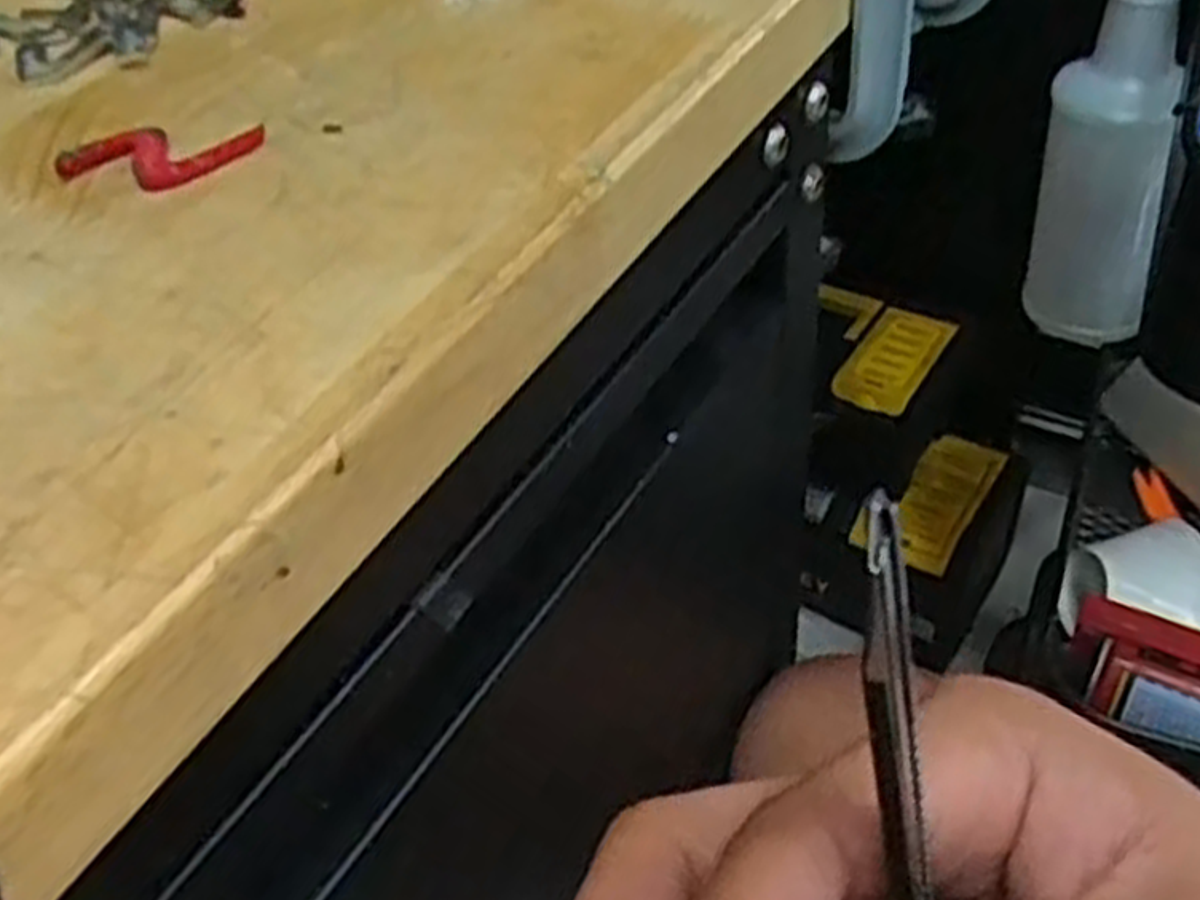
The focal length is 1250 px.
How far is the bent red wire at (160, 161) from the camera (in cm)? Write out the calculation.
Edges: (57, 156), (254, 152)
Real size ≈ 4.5 cm
Size in pixels = √((254 − 57)² + (156 − 152)²) = 197 px
Distance = focal length × real size ÷ size in pixels = 1250 × 4.5 ÷ 197 = 28.6 cm
